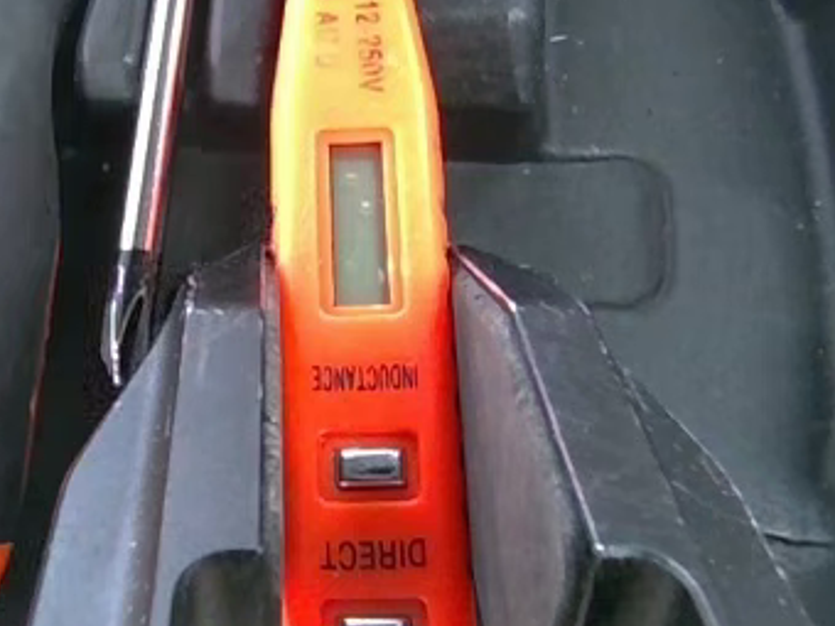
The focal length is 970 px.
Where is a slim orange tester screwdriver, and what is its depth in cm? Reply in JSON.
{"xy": [364, 251], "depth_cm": 9.1}
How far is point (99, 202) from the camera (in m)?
0.120
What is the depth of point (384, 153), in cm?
9.5
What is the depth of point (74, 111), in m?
0.117
